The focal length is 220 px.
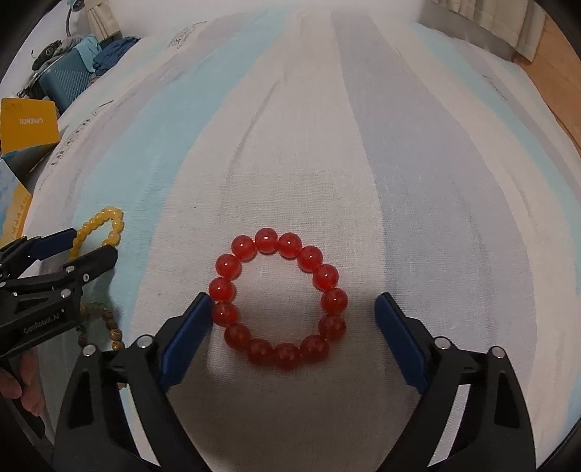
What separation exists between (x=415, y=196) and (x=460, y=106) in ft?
0.814

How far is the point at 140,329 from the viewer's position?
0.339ft

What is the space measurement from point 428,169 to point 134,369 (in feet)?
0.717

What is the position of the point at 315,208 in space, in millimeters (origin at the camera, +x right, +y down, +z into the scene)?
(12, -17, 138)

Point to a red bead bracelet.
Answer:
(278,298)

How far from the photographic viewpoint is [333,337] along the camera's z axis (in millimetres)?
100

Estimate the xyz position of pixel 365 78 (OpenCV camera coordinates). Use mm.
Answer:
(96, -222, 245)

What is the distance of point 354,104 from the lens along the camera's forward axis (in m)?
0.203

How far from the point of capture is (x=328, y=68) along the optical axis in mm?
260

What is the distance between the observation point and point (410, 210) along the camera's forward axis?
0.137 meters

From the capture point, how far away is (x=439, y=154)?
166 millimetres

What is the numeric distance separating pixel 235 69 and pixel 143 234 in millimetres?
294

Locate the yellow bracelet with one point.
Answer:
[102, 227]

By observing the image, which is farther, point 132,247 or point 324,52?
point 324,52

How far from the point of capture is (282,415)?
3.36 inches

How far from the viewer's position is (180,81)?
26.7 centimetres

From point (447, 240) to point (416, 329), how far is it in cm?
8.3

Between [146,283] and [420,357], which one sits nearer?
[420,357]

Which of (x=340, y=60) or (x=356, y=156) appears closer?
(x=356, y=156)
